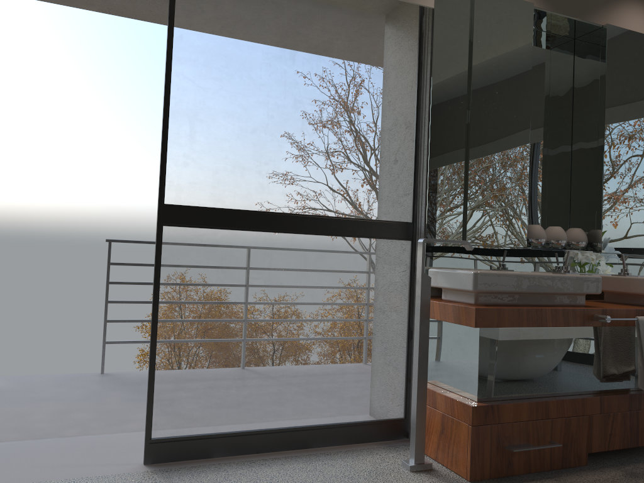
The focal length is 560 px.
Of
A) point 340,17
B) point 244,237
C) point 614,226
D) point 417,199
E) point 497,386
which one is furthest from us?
point 340,17

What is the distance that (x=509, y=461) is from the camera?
2.34 m

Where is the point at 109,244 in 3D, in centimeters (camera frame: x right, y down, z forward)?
(-150, 6, 394)

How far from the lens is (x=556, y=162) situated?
3375 mm

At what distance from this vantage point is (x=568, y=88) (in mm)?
3424

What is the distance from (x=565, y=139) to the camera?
3408 mm

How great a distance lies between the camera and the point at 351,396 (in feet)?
22.2

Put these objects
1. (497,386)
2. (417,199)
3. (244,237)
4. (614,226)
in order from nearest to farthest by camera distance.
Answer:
(497,386), (417,199), (614,226), (244,237)

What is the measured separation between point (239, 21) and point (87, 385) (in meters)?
6.06

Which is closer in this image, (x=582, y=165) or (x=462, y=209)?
(x=462, y=209)

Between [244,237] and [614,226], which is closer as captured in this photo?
[614,226]

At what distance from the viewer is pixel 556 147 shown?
3376 millimetres

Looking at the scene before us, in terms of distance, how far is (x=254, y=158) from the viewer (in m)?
4.84

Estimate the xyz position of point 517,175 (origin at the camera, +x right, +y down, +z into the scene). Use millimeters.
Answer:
(1039, -322, 2958)

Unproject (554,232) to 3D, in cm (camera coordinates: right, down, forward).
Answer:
(131, -2, 314)

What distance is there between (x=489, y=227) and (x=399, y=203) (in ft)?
13.8

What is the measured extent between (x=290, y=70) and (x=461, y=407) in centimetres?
363

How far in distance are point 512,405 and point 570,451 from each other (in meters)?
0.40

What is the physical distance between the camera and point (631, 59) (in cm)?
330

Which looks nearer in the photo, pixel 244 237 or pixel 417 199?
pixel 417 199

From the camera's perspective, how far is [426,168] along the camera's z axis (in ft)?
9.11

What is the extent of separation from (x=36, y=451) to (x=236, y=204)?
277cm

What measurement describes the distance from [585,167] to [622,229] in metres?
0.42
